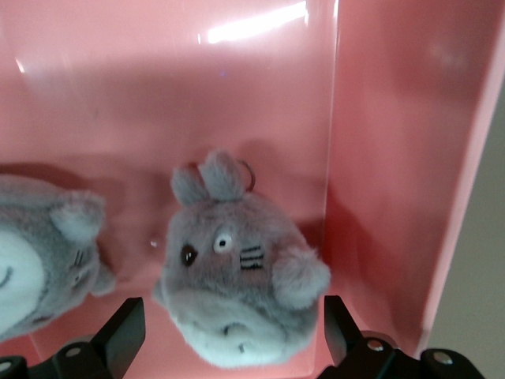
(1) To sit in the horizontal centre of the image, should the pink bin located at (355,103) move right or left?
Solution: left
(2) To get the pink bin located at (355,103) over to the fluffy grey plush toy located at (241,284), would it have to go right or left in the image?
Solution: left
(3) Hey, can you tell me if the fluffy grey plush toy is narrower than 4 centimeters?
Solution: no
